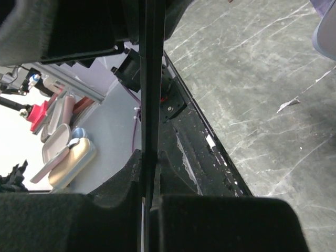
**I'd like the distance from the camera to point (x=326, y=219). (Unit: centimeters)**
26.2 cm from the camera.

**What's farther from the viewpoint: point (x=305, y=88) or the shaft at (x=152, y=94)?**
Farther: point (x=305, y=88)

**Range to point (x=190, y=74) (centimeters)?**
Approximately 55.2 cm.

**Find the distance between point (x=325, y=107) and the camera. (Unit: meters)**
I'd estimate 0.313 m.

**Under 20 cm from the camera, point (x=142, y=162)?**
Yep.

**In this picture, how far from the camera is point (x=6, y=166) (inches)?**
Approximately 97.7 in.

